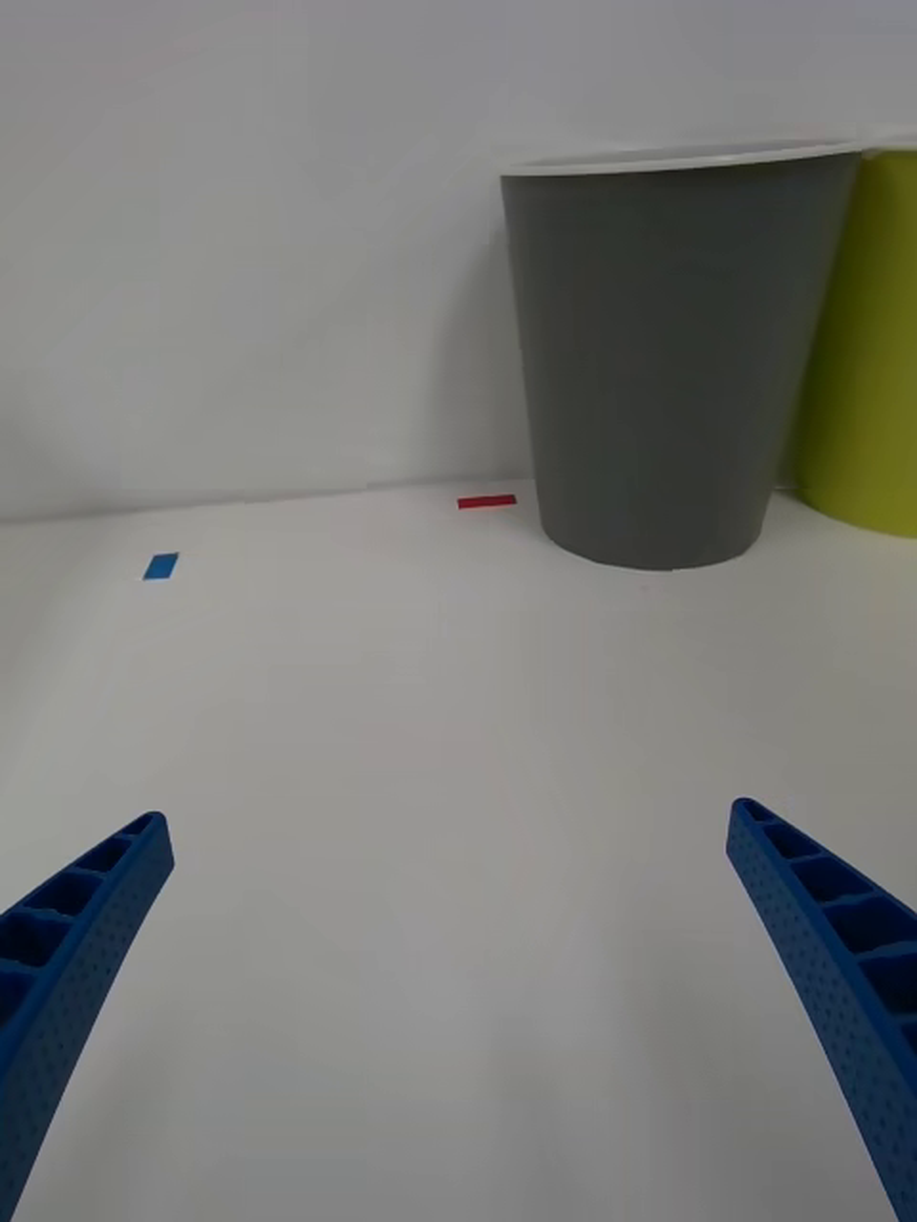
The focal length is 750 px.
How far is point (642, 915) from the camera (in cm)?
27.2
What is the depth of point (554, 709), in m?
0.38
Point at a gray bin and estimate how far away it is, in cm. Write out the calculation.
Location: (667, 340)
Edges: (679, 154), (706, 563)
Size in the image = sqrt((706 - 679)**2 + (563 - 154)**2) = 410 px
Actual size ~ 23.5 cm
Distance from the camera = focal length * actual size / size in the image = 750 * 23.5 / 410 = 43.0 cm
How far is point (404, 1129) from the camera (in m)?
0.22
